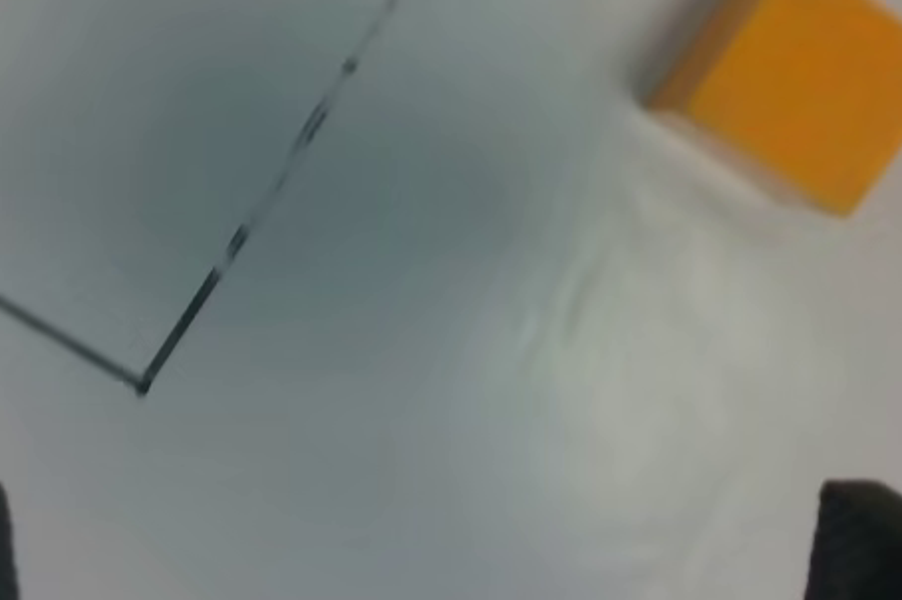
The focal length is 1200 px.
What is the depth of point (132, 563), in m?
0.296
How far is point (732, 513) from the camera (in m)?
0.292
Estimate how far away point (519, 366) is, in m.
0.287
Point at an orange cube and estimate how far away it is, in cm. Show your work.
Position in the image: (803, 82)
Endpoints: (711, 17), (896, 151)
Span in pixels = sqrt((896 - 711)^2 + (151 - 17)^2) = 228 px
Physical span ≈ 4.9 cm
Distance = focal length * physical span / span in pixels = 1200 * 4.9 / 228 = 25.8 cm
